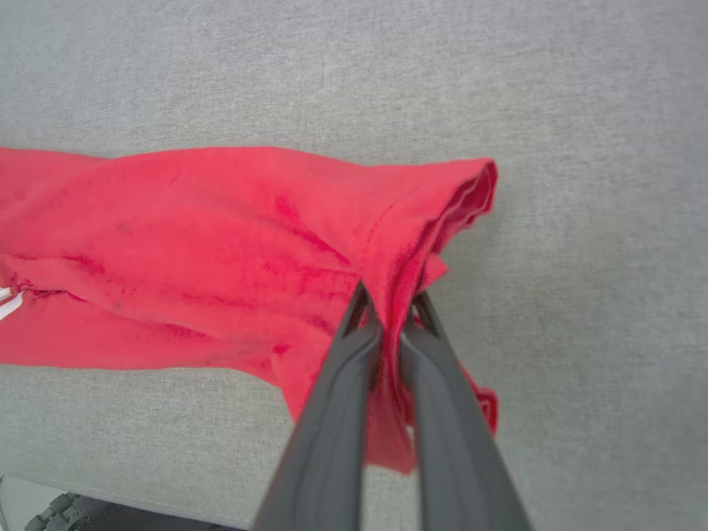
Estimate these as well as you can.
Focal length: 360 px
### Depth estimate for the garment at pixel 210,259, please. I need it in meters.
0.208 meters

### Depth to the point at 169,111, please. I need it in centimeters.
24.6 centimeters

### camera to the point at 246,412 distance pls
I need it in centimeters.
20.8 centimeters

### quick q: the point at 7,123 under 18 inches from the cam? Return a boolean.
true

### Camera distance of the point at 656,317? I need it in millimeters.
147 millimeters

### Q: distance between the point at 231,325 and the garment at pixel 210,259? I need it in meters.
0.039 meters

